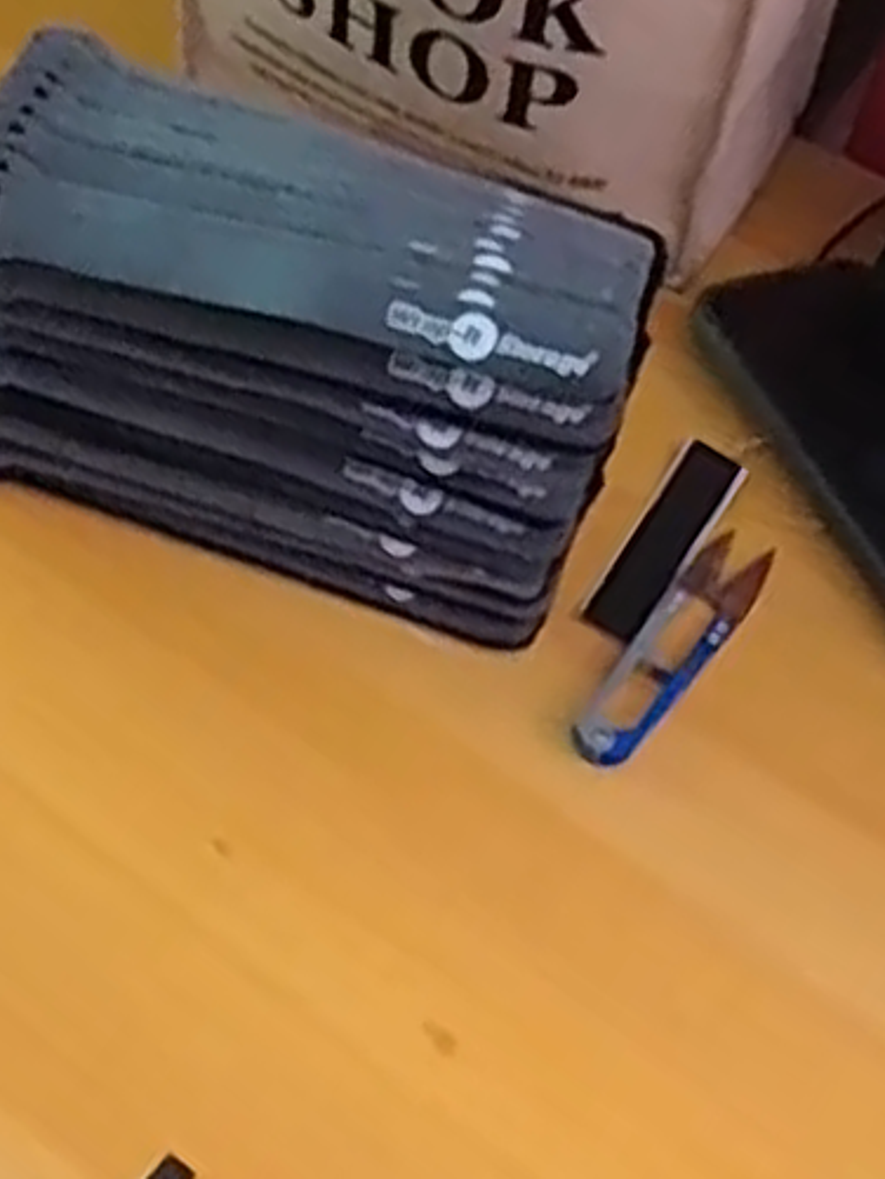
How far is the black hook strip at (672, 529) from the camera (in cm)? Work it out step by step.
Opposite edges: (719, 451), (605, 635)
Actual size ≈ 7.1 cm
Size in pixels = √((719 - 605)² + (635 - 451)²) = 216 px
Focal length ≈ 1610 px
Distance = focal length × actual size / size in pixels = 1610 × 7.1 / 216 = 52.9 cm
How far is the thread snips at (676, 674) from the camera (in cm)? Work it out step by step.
Opposite edges: (770, 548), (602, 768)
Actual size ≈ 8.6 cm
Size in pixels = √((770 - 602)² + (768 - 548)²) = 277 px
Distance = focal length × actual size / size in pixels = 1610 × 8.6 / 277 = 50.0 cm
